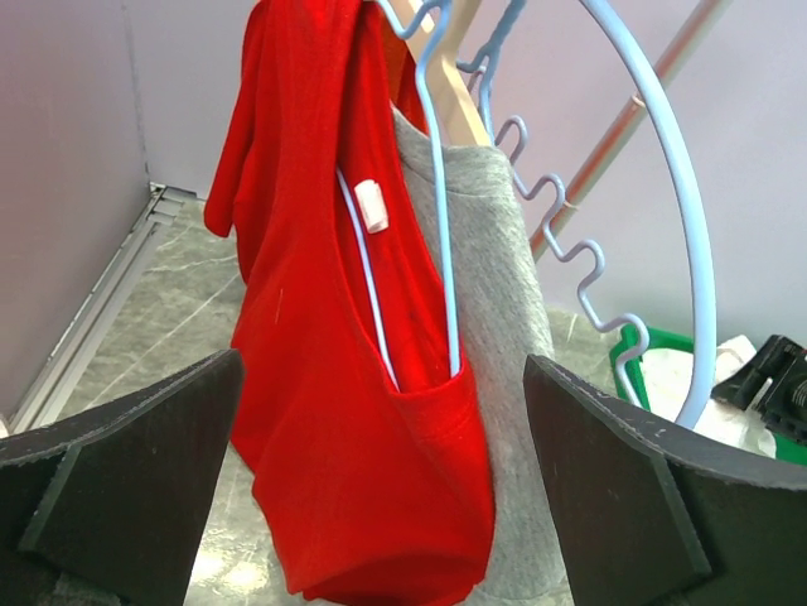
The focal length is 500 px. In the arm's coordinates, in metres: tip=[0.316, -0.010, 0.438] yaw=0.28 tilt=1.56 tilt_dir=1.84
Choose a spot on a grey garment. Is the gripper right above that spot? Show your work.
Grey garment: pixel (502, 314)
Spot straight below the gripper: (260, 589)
Gap right in the image ≈ 0.049 m
Gap up in the image ≈ 0.038 m
Image right, in the arm's axes = (cos(yaw), sin(yaw)) = (cos(0.28), sin(0.28)) = (0.961, 0.276)
Image up, in the arm's axes = (-sin(yaw), cos(yaw)) = (-0.276, 0.961)
Move = gap right × image right + gap up × image up = 0.049 × (0.961, 0.276) + 0.038 × (-0.276, 0.961) = (0.037, 0.050) m
Goal = tip + move = (0.316, -0.010) + (0.037, 0.050) = (0.353, 0.040) m
Length of the move = √(0.037² + 0.050²) = 0.062 m
Lined up (within 0.02 m)? 0.062 ≥ 0.02, so no
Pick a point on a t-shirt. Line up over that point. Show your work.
T-shirt: pixel (373, 493)
Spot straight below the gripper: (260, 589)
Gap right in the image ≈ 0.037 m
Gap up in the image ≈ 0.011 m
Image right, in the arm's axes = (cos(yaw), sin(yaw)) = (cos(0.28), sin(0.28)) = (0.961, 0.276)
Image up, in the arm's axes = (-sin(yaw), cos(yaw)) = (-0.276, 0.961)
Move = gap right × image right + gap up × image up = 0.037 × (0.961, 0.276) + 0.011 × (-0.276, 0.961) = (0.033, 0.021) m
Goal = tip + move = (0.316, -0.010) + (0.033, 0.021) = (0.349, 0.011) m
Length of the move = √(0.033² + 0.021²) = 0.039 m
Lined up to begin with (within 0.02 m)? 0.039 ≥ 0.02, so no
